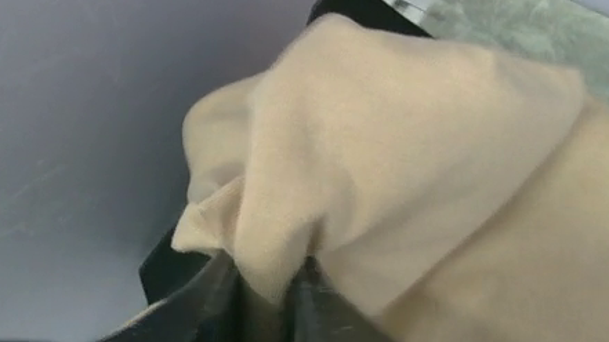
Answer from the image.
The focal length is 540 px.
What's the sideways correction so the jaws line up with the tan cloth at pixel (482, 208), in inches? Probably 2.6 inches to the right.
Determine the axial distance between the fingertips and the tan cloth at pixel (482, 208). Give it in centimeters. It's 2.5 centimeters.
